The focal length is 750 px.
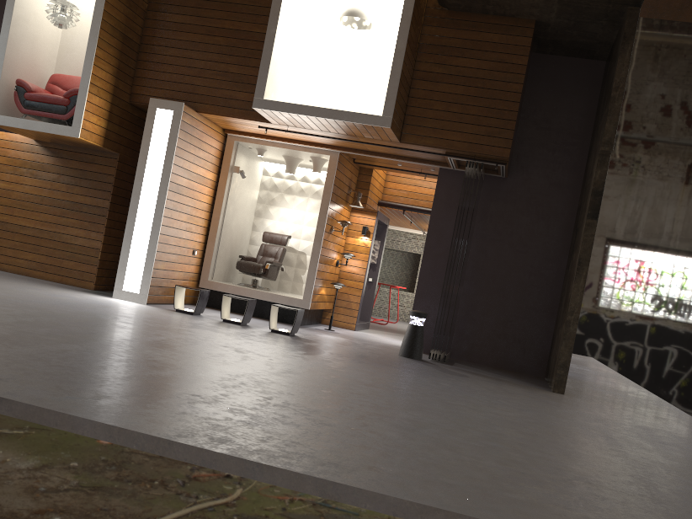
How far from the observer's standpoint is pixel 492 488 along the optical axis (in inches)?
160

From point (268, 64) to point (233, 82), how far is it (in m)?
1.27

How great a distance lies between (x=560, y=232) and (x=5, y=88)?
8800 mm

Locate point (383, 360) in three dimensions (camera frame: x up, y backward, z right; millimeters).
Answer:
(-1321, -9751, 492)

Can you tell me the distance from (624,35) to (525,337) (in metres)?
4.69

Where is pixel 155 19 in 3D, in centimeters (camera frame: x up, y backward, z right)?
(381, -1200, -304)

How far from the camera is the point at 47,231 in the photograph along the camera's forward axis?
1215cm

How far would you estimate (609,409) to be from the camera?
908 cm

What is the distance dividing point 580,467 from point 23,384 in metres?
3.68

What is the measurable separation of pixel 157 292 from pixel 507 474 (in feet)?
26.5

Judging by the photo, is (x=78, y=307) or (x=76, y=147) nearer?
(x=78, y=307)

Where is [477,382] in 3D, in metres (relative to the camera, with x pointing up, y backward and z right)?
(-1.53, -9.29, 1.65)

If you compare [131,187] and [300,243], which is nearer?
[131,187]

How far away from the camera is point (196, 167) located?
39.6 ft

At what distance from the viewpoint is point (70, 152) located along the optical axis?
12148 millimetres

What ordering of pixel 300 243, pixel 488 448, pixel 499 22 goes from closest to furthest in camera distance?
1. pixel 488 448
2. pixel 499 22
3. pixel 300 243

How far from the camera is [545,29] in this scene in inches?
434

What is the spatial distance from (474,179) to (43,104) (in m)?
6.49

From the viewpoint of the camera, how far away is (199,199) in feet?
40.5

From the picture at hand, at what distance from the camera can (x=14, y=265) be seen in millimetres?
12271

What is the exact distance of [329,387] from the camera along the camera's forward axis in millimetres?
6522

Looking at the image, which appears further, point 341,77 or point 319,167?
point 319,167

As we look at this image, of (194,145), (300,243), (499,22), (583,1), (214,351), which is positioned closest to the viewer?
(214,351)
